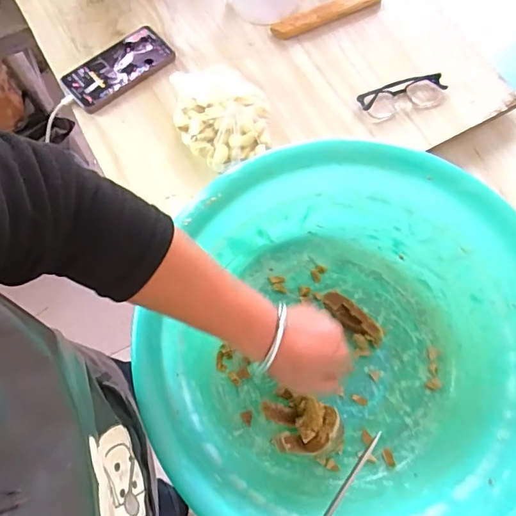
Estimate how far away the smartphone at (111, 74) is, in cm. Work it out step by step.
Edge pixels: (73, 97), (163, 39)
Real span parallel to the image plane ~ 15.9 cm
Apparent span = sqrt((163 - 73)**2 + (97 - 39)**2) = 107 px
Focal length ~ 480 px
Distance from the camera = focal length * real span / apparent span = 480 * 15.9 / 107 = 71.3 cm
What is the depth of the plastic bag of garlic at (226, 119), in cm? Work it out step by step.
Edge pixels: (219, 65), (219, 173)
Real span parallel to the image plane ~ 15.0 cm
Apparent span = 173 - 65 = 108 px
Distance from the camera = focal length * real span / apparent span = 480 * 15.0 / 108 = 66.7 cm
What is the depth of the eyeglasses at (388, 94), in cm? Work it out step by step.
Edge pixels: (360, 108), (447, 85)
Real span parallel to the image plane ~ 13.1 cm
Apparent span = sqrt((447 - 360)**2 + (108 - 85)**2) = 90 px
Distance from the camera = focal length * real span / apparent span = 480 * 13.1 / 90 = 69.9 cm
